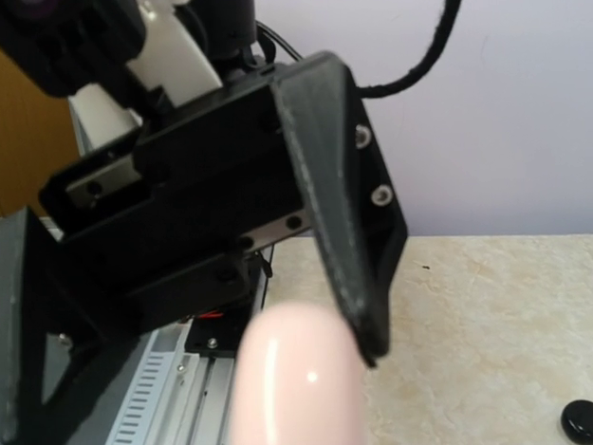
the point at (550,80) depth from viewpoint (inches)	26.4
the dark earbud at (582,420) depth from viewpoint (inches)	16.0
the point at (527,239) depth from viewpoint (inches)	28.8
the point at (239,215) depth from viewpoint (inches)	6.5
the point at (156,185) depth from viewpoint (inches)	5.9
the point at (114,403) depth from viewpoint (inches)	18.8
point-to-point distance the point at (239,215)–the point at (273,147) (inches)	1.1
